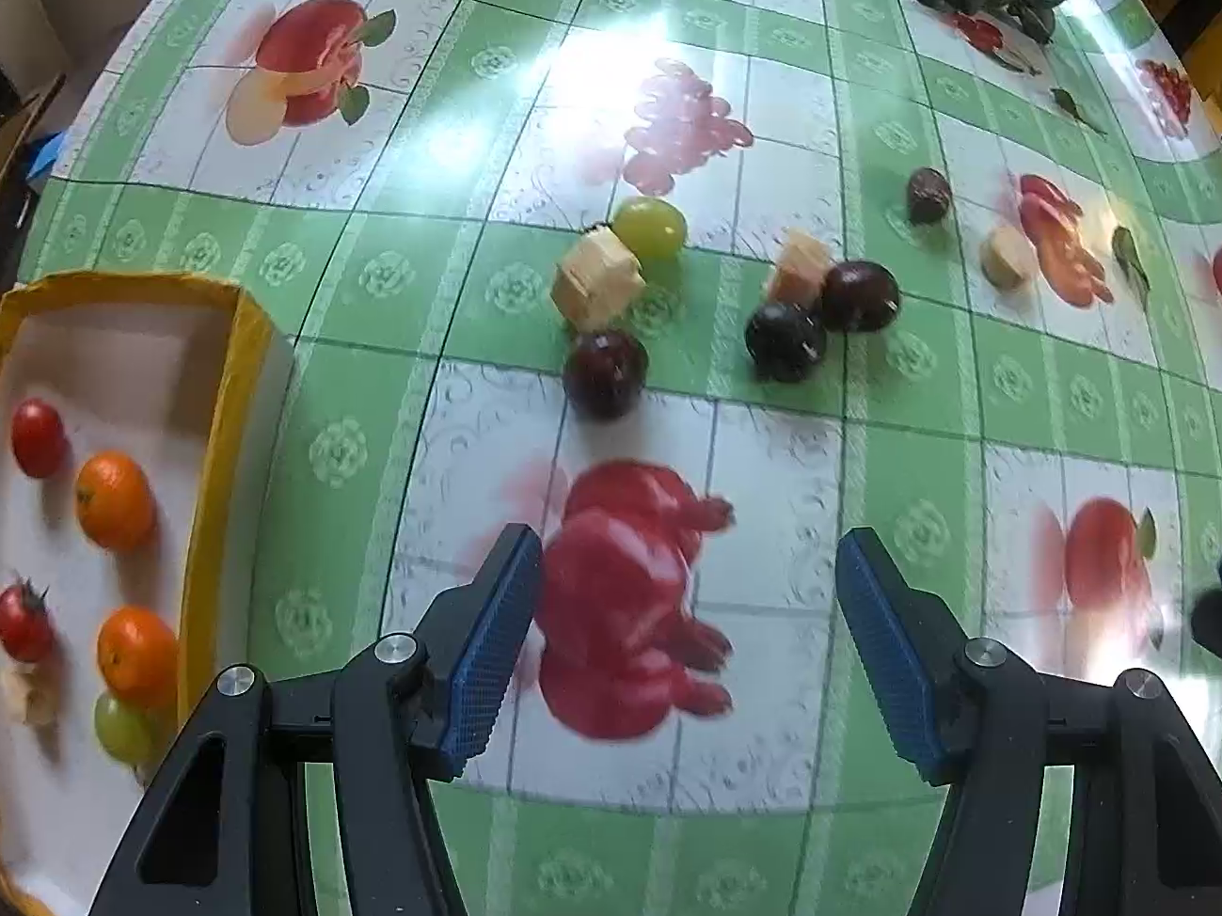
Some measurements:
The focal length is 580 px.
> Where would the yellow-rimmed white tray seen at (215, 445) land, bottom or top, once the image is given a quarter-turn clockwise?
top
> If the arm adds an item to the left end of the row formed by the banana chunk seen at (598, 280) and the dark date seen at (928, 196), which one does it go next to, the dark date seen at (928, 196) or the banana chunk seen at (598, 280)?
the banana chunk
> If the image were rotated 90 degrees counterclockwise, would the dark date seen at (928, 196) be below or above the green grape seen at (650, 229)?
above
